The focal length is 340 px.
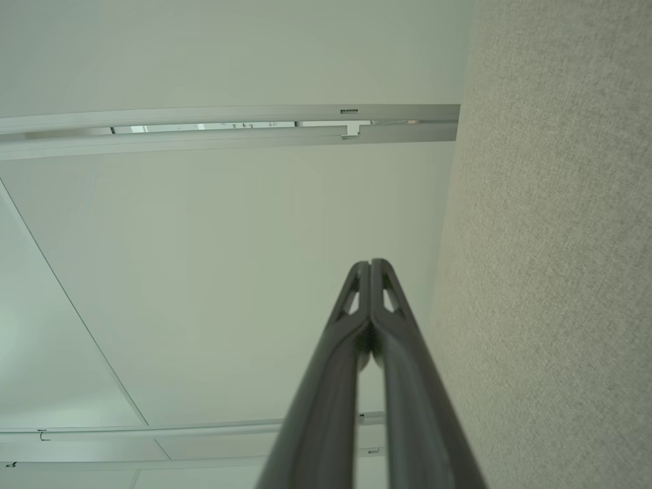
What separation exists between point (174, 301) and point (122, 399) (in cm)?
44.9

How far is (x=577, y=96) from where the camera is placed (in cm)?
16.3

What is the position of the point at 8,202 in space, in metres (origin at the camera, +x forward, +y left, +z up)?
(0.761, 0.679, 0.090)

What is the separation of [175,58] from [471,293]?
0.658 meters

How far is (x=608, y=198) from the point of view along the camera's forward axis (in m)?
0.146

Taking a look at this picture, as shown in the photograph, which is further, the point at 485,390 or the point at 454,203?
the point at 454,203

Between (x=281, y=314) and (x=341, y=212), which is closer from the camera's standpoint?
(x=341, y=212)

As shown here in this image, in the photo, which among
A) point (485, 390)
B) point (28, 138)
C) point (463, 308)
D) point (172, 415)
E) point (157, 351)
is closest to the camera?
point (485, 390)

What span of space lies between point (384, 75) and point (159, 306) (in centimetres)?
77.3

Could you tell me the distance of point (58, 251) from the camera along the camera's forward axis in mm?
827

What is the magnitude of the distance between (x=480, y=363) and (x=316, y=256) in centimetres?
56.4

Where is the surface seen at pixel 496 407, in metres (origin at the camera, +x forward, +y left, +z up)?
(0.275, -0.149, -0.142)

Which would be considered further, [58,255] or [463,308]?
[58,255]

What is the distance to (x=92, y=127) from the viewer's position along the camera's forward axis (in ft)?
2.272

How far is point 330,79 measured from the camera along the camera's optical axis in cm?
64.9

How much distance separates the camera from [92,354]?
38.75 inches

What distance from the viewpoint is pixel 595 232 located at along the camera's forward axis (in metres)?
0.156

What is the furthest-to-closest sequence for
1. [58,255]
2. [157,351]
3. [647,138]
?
[157,351] > [58,255] > [647,138]

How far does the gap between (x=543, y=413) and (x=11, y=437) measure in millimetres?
1707

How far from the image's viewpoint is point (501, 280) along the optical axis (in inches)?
10.19

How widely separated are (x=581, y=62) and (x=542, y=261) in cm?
11.5

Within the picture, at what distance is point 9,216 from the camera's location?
779mm

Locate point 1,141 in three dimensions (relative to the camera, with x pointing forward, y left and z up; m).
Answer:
(0.702, 0.645, 0.205)
